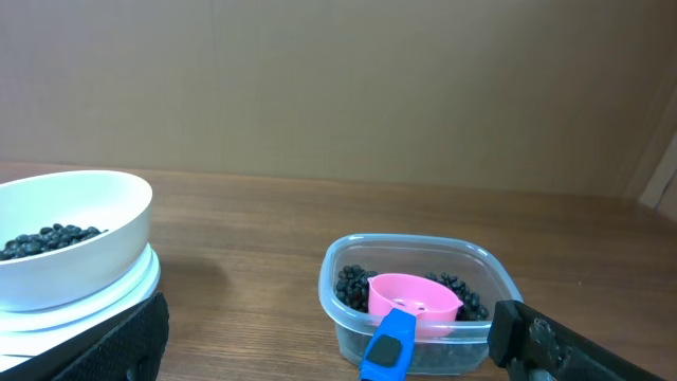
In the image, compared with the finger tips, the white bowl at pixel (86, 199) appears higher.
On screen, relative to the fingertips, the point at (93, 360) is lower.
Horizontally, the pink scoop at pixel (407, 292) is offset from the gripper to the right.
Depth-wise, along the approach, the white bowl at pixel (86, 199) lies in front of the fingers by 26.0 centimetres.
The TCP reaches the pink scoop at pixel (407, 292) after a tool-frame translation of 6.6 centimetres to the right, 14.7 centimetres down and 17.8 centimetres forward.
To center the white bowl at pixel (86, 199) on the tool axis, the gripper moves 27.4 centimetres to the left and 9.3 centimetres down.
